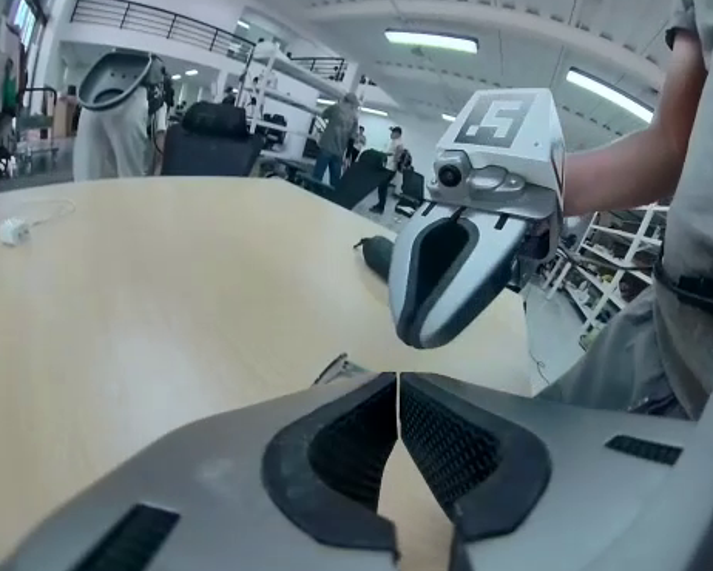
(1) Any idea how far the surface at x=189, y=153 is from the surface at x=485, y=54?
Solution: 3.747 m
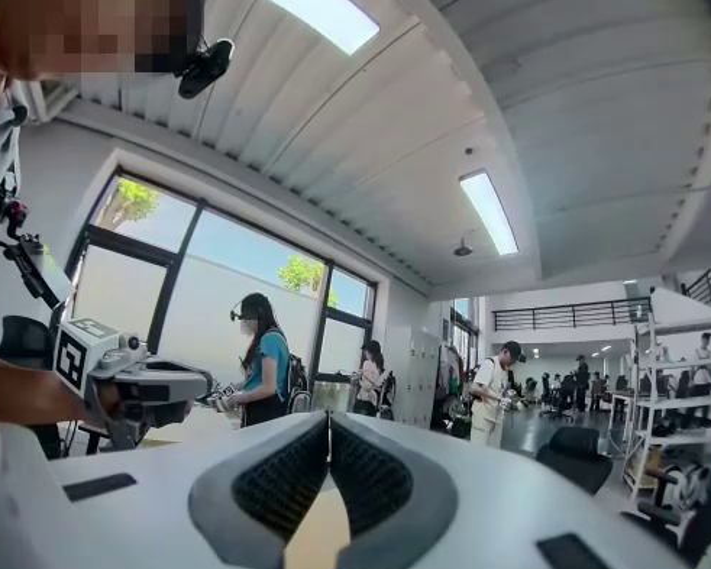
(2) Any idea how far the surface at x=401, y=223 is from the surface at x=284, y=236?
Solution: 1.379 m
